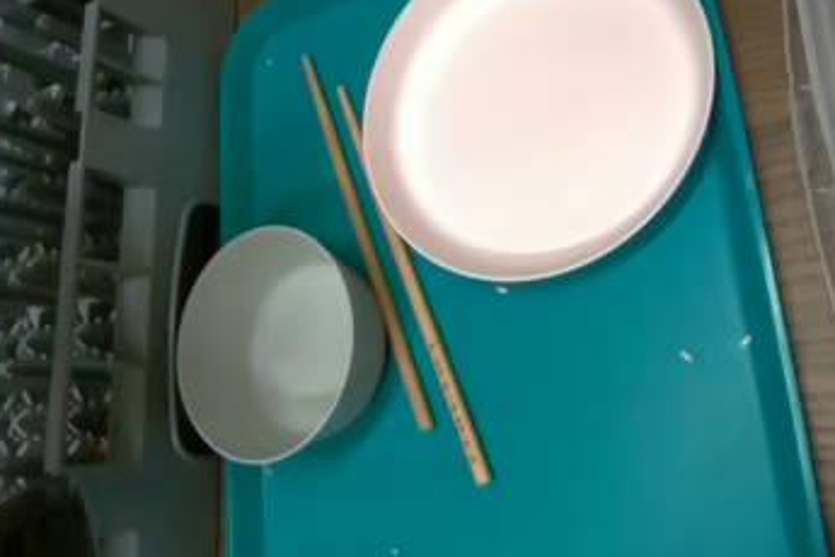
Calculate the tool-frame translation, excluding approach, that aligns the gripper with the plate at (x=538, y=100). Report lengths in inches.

right: 1.4in and down: 1.3in

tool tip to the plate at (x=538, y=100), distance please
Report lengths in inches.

12.9in

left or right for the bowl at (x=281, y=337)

left

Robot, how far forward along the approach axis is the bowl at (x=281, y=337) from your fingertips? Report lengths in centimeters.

31.5cm

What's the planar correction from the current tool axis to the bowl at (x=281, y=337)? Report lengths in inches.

left: 4.2in and down: 6.7in

